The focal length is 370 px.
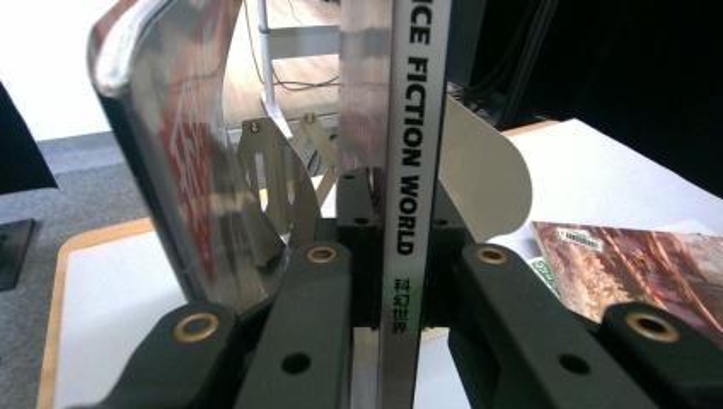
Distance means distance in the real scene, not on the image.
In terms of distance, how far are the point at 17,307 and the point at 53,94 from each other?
0.79 metres

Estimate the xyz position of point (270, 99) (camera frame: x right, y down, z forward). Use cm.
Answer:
(-45.9, -53.1, 187.3)

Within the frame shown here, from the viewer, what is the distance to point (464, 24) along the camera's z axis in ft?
5.84

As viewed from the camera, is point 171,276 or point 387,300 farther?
point 171,276

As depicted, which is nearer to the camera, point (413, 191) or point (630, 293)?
point (413, 191)

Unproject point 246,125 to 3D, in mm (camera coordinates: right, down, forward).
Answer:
(-88, -61, 284)

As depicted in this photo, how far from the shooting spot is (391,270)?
0.07 m

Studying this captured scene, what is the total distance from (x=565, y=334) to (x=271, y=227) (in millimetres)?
312

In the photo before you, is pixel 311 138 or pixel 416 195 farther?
pixel 311 138

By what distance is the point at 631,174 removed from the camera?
1.777 feet

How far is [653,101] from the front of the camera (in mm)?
1257

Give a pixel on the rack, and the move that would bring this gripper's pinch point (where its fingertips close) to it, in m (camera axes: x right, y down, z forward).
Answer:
[273,171], offset (-0.084, -0.030, 0.204)

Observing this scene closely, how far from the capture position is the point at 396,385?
0.08 metres

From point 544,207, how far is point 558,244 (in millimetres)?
96

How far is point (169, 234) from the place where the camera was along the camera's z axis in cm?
7.5

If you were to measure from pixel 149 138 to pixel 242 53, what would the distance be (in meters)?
2.61

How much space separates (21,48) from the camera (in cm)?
122.0

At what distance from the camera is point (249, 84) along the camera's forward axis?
2.10m
